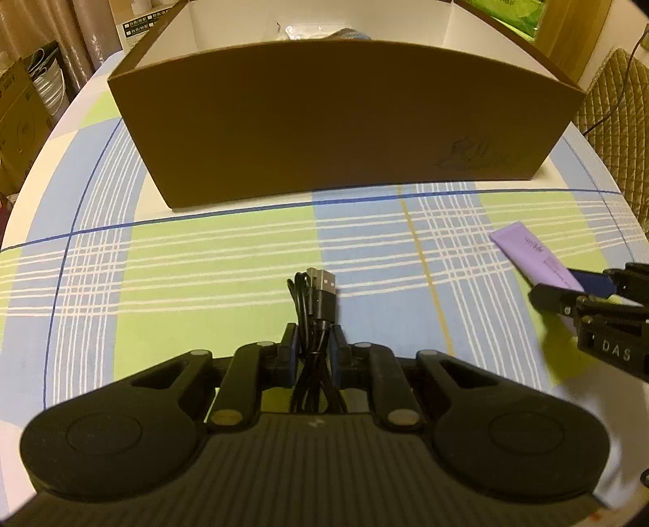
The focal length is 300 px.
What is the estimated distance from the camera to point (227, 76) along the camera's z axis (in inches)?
5.06

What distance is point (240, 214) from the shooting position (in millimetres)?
216

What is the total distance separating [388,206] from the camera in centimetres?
22.3

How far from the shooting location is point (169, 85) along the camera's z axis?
124 mm

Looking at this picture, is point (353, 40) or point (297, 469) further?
point (353, 40)

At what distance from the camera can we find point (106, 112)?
0.941 ft

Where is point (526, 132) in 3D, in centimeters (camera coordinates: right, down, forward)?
(17.0, -10.1, 18.5)

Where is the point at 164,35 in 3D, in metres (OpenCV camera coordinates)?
(-0.127, -0.186, 0.177)

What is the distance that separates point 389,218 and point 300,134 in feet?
0.295

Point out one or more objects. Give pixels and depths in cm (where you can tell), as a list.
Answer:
- checked tablecloth [202, 259]: 19.7 cm
- bundled black cable [314, 320]

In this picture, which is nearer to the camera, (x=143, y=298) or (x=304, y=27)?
(x=143, y=298)

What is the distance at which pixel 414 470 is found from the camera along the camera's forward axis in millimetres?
44

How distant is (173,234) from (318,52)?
0.520ft

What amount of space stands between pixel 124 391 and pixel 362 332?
138 millimetres

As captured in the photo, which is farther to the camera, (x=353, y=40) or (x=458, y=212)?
(x=458, y=212)

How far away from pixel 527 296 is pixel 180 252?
25.8cm

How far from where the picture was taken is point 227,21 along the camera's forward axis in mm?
268

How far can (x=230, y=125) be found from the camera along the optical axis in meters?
0.158
